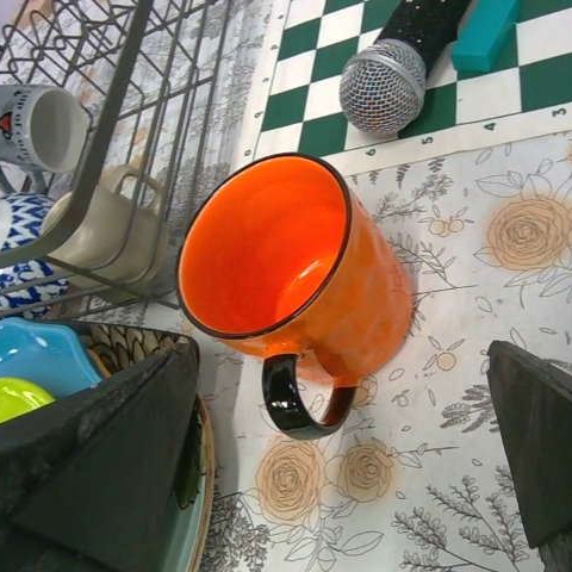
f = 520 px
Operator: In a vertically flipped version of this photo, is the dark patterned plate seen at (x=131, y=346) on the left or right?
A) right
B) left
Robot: B)
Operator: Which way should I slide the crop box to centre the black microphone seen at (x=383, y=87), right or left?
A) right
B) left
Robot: A)
